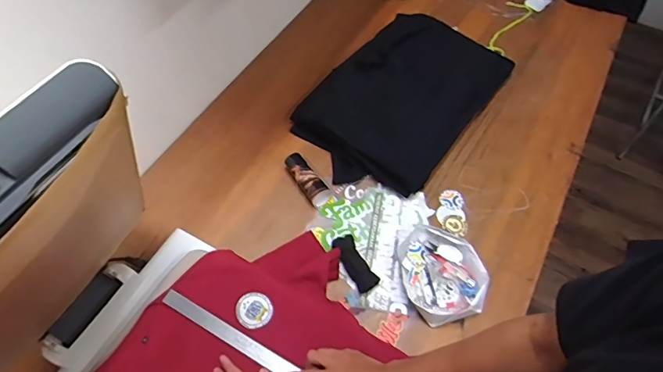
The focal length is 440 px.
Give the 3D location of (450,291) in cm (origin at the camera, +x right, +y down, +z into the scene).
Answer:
(24.5, 21.8, 89.8)

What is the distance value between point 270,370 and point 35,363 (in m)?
0.415

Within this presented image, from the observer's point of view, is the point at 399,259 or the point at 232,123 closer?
the point at 399,259

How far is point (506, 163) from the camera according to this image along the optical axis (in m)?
1.091

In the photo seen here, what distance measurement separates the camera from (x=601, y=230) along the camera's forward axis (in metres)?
1.873

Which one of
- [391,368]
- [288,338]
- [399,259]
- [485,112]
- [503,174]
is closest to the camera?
[391,368]

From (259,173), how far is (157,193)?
0.249m

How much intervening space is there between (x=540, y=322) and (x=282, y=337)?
16.59 inches

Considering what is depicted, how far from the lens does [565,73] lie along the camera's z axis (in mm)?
1267

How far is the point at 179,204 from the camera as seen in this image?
1.035 m

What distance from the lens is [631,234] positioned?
1.874 m

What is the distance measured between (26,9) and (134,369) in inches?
23.85

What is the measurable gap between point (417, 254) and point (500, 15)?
909 millimetres

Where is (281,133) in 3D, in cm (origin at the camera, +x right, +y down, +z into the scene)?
(-12.8, -13.6, 112.8)

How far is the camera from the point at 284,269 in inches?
35.01

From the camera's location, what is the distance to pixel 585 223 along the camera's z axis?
1880 millimetres

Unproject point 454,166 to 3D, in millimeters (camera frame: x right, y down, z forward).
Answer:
(300, -47, 1065)

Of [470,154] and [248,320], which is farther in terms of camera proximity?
[470,154]

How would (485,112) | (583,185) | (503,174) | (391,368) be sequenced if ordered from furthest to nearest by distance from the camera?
1. (583,185)
2. (485,112)
3. (503,174)
4. (391,368)

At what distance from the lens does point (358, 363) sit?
0.688 metres

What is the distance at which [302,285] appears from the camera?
2.813 ft

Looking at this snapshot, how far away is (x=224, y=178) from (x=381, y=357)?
0.571 m

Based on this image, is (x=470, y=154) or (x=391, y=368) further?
(x=470, y=154)
